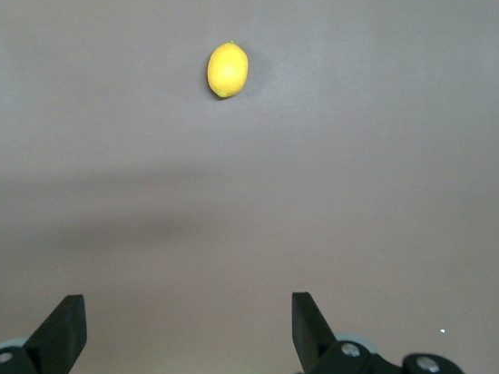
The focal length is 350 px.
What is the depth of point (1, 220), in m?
0.625
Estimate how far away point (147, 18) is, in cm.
57.5
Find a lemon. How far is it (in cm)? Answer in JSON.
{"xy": [227, 71], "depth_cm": 53.4}
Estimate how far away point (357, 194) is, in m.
0.620
